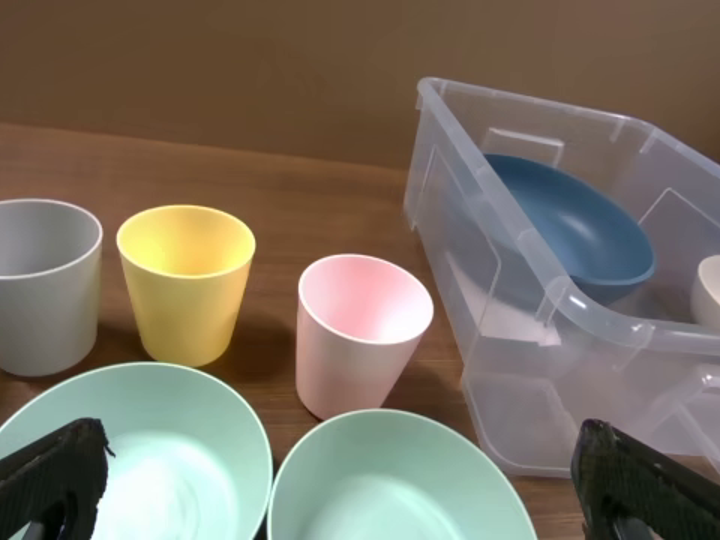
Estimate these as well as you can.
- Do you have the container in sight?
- Yep
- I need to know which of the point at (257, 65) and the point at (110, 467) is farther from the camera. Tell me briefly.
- The point at (257, 65).
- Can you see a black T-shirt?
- Nope
